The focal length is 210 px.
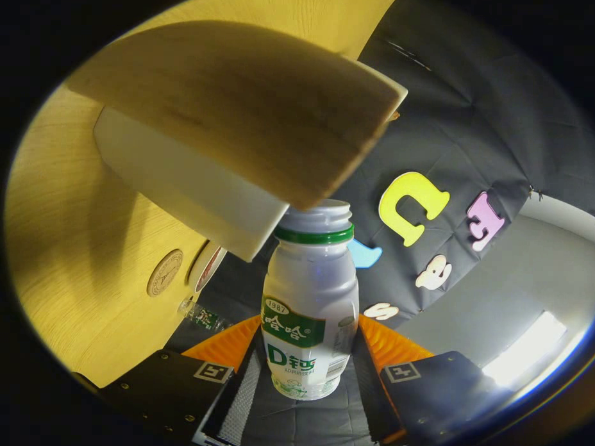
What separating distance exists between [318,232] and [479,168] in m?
1.183

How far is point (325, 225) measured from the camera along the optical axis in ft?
0.301

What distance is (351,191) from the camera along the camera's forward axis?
32.38 inches

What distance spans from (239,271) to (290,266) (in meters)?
0.933

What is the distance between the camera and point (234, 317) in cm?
102.1

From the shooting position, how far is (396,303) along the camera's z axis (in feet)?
3.371

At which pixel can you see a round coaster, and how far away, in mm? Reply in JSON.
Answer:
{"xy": [164, 272], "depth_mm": 288}

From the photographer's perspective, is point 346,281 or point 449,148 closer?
point 346,281

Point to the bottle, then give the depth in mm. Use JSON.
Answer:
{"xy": [311, 302], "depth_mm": 90}

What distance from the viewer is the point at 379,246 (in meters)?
0.905

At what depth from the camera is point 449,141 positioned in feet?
2.349

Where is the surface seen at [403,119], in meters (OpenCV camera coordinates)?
(0.433, -0.509, 0.701)

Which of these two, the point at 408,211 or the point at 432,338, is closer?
the point at 408,211

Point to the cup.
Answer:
(229, 122)

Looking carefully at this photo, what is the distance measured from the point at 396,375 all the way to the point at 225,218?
0.316 ft

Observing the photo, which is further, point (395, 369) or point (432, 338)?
point (432, 338)

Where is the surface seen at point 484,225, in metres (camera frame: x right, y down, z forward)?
(1.068, 0.000, 0.854)

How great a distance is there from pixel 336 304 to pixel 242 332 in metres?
0.066

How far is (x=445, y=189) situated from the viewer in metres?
0.806

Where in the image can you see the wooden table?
(63, 250)

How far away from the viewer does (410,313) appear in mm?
1061
